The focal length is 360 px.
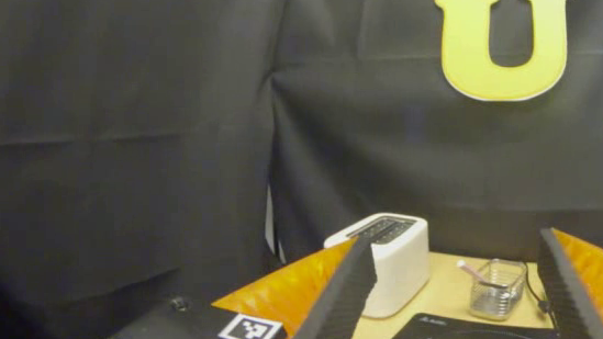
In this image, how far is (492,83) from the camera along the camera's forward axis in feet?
2.255

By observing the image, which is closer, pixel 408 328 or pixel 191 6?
pixel 408 328

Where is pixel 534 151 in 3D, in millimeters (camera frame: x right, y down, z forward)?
(512, -25, 660)

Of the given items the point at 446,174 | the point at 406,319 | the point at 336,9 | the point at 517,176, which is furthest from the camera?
the point at 336,9

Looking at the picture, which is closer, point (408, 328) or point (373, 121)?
point (408, 328)

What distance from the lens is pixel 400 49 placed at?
0.826 meters

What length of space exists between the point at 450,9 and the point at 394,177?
0.518 meters

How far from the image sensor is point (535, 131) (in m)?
0.648

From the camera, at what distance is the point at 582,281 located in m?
0.090

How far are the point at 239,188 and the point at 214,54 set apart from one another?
414 millimetres

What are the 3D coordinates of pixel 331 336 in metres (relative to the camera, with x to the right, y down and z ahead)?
(0.003, 0.065, 0.110)

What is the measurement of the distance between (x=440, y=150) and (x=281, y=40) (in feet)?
2.094

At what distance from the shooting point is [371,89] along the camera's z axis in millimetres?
887

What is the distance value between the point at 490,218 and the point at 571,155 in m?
0.266

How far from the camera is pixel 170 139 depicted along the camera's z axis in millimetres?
863

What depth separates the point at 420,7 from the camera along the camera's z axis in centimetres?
78.4

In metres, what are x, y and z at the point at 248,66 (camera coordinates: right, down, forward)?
(-0.168, -0.324, 0.993)

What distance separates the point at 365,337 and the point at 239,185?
22.62 inches

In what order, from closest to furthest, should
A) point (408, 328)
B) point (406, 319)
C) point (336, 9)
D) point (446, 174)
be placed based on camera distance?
point (408, 328) → point (406, 319) → point (446, 174) → point (336, 9)

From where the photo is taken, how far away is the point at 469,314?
578 millimetres

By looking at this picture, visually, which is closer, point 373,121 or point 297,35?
point 373,121

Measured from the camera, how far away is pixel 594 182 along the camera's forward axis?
22.97 inches

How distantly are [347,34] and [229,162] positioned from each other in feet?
1.741
